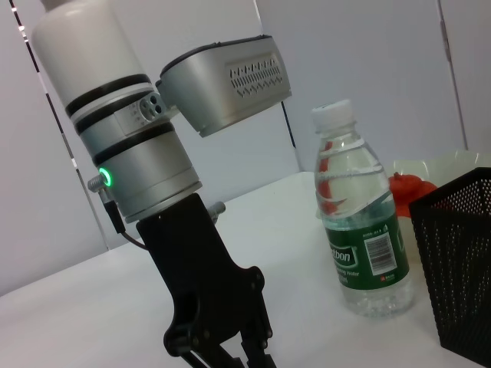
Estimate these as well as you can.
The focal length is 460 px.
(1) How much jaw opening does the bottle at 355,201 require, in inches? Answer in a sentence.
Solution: Edge to edge, the bottle at 355,201 spans 2.3in.
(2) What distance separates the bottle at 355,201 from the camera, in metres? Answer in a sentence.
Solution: The distance from the camera to the bottle at 355,201 is 0.360m.
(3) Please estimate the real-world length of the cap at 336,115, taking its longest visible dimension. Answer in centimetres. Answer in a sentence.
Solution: Based on the photo, the length of the cap at 336,115 is estimated at 3.1cm.
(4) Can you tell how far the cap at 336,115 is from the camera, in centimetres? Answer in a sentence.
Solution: The cap at 336,115 appears at a camera distance of 35.5cm.
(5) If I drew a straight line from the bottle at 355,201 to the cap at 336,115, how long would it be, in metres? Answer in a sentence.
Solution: The distance of the bottle at 355,201 from the cap at 336,115 is about 0.068m.
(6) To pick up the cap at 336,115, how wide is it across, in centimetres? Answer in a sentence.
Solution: The width across the cap at 336,115 works out to 1.8cm.
